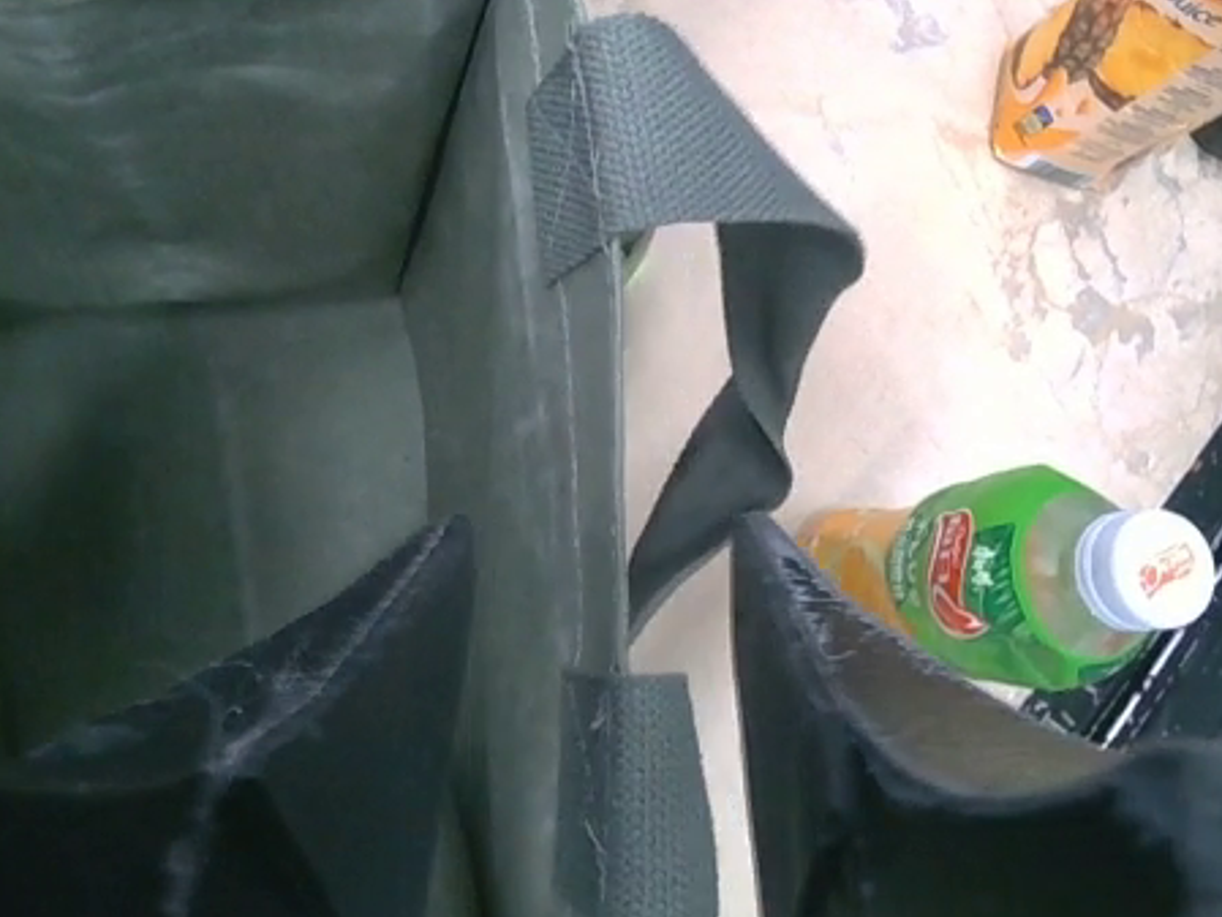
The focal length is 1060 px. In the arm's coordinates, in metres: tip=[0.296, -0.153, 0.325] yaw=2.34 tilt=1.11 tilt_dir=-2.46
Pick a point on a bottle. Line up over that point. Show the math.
Bottle: pixel (1035, 583)
Spot straight below the gripper: (507, 614)
Error right in the picture ≈ 0.133 m
Error up in the picture ≈ 0.002 m
Picture right, in the arm's axes = (cos(yaw), sin(yaw)) = (cos(2.34), sin(2.34)) = (-0.696, 0.718)
Picture up, in the arm's axes = (-sin(yaw), cos(yaw)) = (-0.718, -0.696)
Move = error right × picture right + error up × picture up = 0.133 × (-0.696, 0.718) + 0.002 × (-0.718, -0.696) = (-0.094, 0.094) m
Target = tip + move = (0.296, -0.153) + (-0.094, 0.094) = (0.202, -0.059) m
Distance to move = √((-0.094)² + 0.094²) = 0.133 m
Lined up before moving (within 0.02 m)? 0.133 ≥ 0.02, so no
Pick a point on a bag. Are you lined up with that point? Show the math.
Bag: pixel (213, 202)
Spot straight below the gripper: (507, 614)
Error right in the picture ≈ -0.098 m
Error up in the picture ≈ 0.113 m
Picture right, in the arm's axes = (cos(yaw), sin(yaw)) = (cos(2.34), sin(2.34)) = (-0.696, 0.718)
Picture up, in the arm's axes = (-sin(yaw), cos(yaw)) = (-0.718, -0.696)
Move = error right × picture right + error up × picture up = -0.098 × (-0.696, 0.718) + 0.113 × (-0.718, -0.696) = (-0.013, -0.149) m
Target = tip + move = (0.296, -0.153) + (-0.013, -0.149) = (0.283, -0.302) m
Distance to move = √((-0.013)² + (-0.149)²) = 0.150 m
Lined up (within 0.02 m)? 0.150 ≥ 0.02, so no
